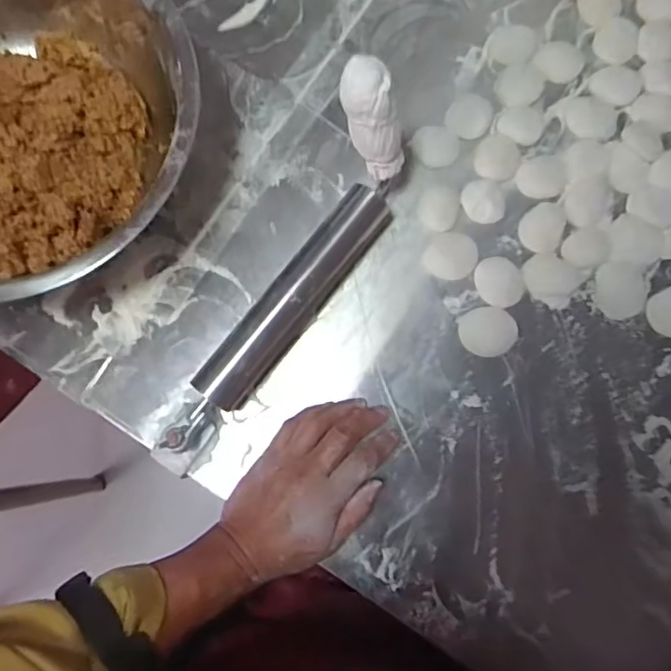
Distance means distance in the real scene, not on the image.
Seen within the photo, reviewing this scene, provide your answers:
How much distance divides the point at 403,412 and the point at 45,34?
0.426m

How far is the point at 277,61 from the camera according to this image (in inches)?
20.27

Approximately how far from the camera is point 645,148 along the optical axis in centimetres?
47.3

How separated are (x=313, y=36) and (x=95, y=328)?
0.310 m

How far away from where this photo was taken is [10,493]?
38.45 inches

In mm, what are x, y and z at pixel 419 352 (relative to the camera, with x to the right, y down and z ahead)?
(65, 13, 463)

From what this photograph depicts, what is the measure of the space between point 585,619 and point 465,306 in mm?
244

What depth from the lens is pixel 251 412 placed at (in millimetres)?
464

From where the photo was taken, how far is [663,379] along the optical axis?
0.448 meters

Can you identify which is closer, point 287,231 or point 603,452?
point 603,452

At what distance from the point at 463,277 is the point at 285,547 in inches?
9.48

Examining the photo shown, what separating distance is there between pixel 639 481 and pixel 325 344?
0.256 meters

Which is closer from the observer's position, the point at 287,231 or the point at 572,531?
the point at 572,531

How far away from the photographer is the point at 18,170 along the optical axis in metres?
0.453

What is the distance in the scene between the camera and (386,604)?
438 mm

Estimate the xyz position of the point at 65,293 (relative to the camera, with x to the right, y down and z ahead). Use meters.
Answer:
(-0.220, -0.034, 0.485)

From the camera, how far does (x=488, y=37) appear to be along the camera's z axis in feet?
1.668

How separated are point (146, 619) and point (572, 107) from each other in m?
0.490

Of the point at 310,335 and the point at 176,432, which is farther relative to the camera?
the point at 310,335

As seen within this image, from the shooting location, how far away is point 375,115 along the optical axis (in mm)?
393

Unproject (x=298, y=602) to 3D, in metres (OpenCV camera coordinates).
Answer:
(-0.030, 0.217, 0.483)
